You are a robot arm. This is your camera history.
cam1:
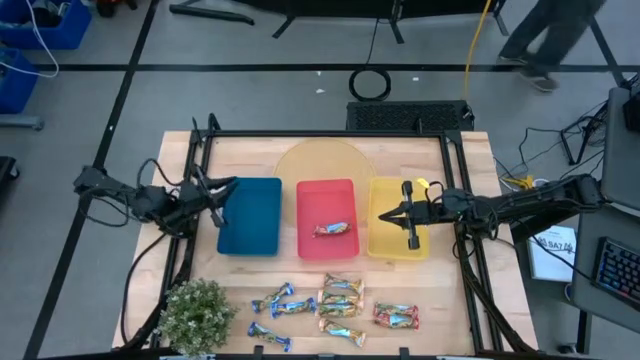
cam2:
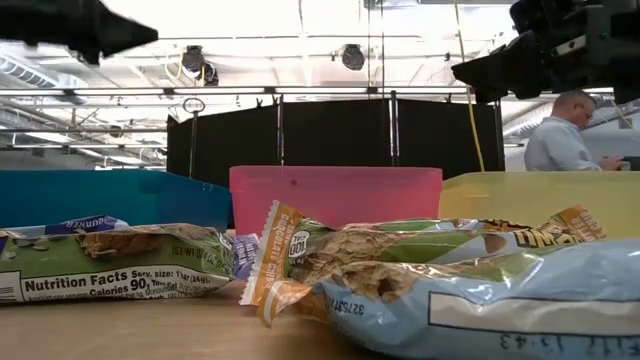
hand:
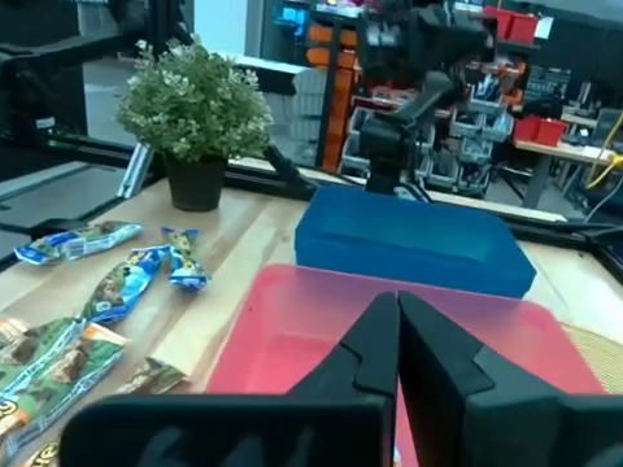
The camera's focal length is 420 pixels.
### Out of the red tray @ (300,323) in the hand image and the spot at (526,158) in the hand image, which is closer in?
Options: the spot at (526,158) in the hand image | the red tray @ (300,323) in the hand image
the red tray @ (300,323) in the hand image

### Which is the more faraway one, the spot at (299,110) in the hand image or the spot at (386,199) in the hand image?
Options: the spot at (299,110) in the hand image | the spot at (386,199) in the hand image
the spot at (299,110) in the hand image

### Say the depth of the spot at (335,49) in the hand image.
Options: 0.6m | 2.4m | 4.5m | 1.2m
2.4m

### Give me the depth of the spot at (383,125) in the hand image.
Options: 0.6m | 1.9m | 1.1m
0.6m

